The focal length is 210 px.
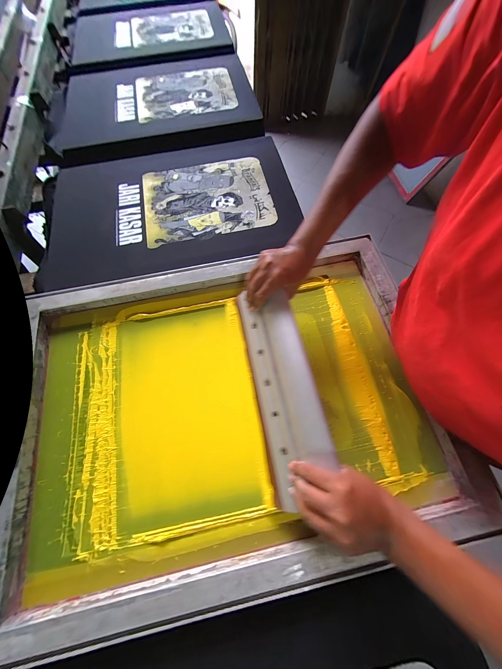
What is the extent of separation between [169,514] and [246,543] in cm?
12.1

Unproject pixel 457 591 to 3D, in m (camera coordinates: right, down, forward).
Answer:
(0.198, 0.246, 0.206)

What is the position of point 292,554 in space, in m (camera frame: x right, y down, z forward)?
(0.055, 0.293, 0.286)

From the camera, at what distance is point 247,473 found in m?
0.336

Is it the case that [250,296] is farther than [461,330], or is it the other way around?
[250,296]

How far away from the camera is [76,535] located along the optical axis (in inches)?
12.36

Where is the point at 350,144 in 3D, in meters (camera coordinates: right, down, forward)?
(0.153, -0.292, 0.330)

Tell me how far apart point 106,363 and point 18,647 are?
1.156ft

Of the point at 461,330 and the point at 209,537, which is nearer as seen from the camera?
the point at 461,330

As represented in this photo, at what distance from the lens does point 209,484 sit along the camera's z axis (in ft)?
1.100

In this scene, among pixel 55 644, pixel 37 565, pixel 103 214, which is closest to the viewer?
pixel 55 644

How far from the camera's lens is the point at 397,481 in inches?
13.04

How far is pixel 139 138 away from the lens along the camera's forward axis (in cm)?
65.8

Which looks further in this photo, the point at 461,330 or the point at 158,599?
the point at 158,599

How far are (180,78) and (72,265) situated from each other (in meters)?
0.741

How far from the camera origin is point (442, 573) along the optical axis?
213 millimetres

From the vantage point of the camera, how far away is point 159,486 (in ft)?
1.096

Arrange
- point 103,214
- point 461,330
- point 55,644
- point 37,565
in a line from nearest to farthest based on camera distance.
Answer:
1. point 461,330
2. point 55,644
3. point 37,565
4. point 103,214

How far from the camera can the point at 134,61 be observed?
74.0cm

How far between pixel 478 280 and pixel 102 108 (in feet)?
3.346

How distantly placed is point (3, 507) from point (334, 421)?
0.514 meters

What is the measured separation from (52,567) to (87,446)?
151 mm

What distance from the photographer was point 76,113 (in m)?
0.659
